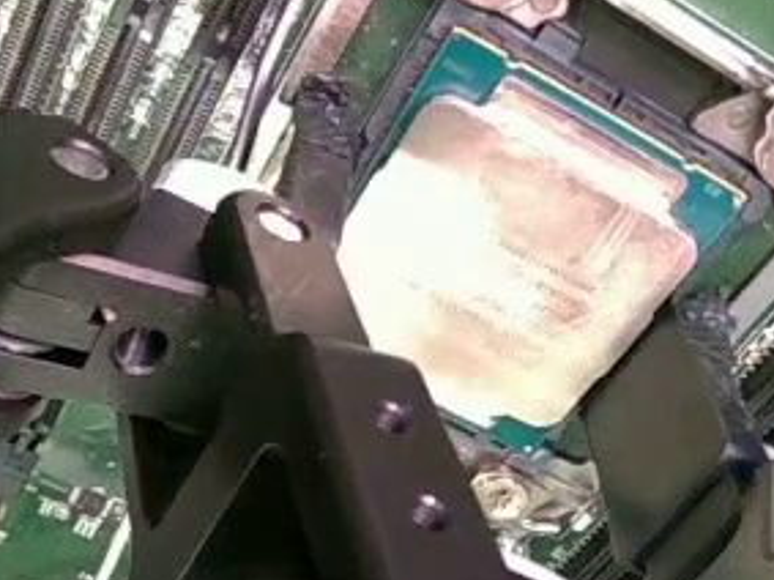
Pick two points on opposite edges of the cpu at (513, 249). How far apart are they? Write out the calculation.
Physical span ≈ 4.2 cm
Opposite edges: (377, 167), (641, 327)
Span in the image = √((641 − 377)² + (327 − 167)²) = 309 px
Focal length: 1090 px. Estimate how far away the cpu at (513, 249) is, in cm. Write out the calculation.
Depth = focal length × physical span / span in the image = 1090 × 4.2 / 309 = 14.8 cm
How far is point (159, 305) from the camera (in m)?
0.10
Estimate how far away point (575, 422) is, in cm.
16.6
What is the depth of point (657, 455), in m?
0.14
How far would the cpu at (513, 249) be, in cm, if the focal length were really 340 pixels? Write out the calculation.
Depth = focal length × physical span / span in the image = 340 × 4.2 / 309 = 4.6 cm
